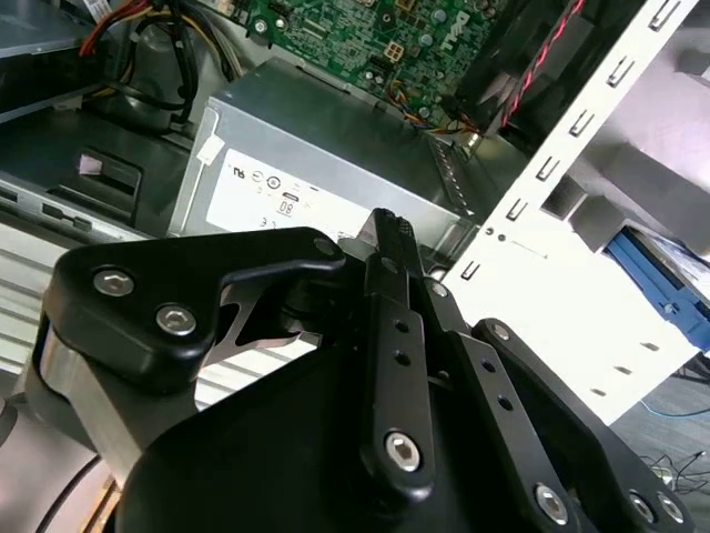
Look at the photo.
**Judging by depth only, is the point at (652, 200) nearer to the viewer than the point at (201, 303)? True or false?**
False.

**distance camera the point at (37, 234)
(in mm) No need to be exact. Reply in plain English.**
Roughly 217 mm from the viewpoint.

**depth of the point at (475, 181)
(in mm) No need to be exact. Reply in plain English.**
Its depth is about 272 mm.

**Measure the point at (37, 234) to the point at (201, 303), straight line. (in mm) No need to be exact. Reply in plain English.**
Straight line: 191 mm.

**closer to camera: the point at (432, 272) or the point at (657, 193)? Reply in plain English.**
It's the point at (432, 272).

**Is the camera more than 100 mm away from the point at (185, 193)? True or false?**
True.

